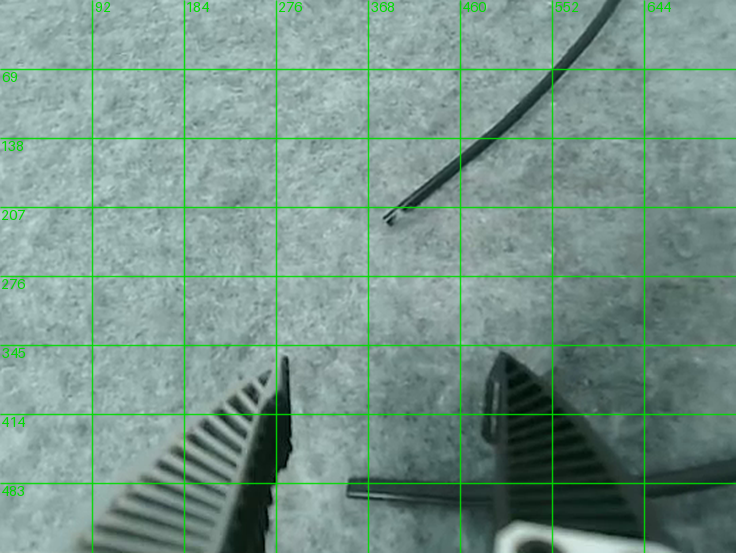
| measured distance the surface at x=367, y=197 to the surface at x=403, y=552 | 0.104 metres. |
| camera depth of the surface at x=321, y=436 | 0.170 metres. |
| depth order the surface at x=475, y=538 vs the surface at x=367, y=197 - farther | The surface at x=367, y=197. |
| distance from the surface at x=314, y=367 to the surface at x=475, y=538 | 0.062 metres. |
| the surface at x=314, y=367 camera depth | 0.179 metres. |
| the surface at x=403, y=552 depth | 0.155 metres. |
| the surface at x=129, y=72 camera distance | 0.242 metres. |
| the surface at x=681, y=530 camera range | 0.145 metres. |
